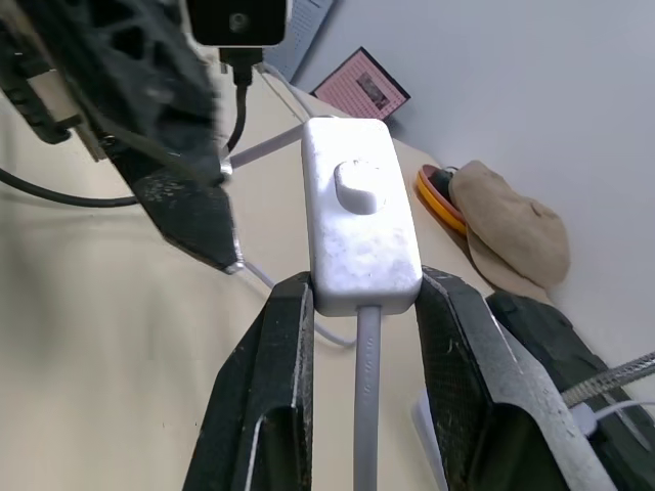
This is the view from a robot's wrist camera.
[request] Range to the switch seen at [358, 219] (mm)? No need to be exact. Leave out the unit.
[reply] 99
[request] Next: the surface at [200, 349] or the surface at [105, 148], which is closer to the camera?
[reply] surface at [105, 148]
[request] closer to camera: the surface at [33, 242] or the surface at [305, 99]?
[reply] surface at [33, 242]
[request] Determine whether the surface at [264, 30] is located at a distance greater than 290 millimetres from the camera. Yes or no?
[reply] no
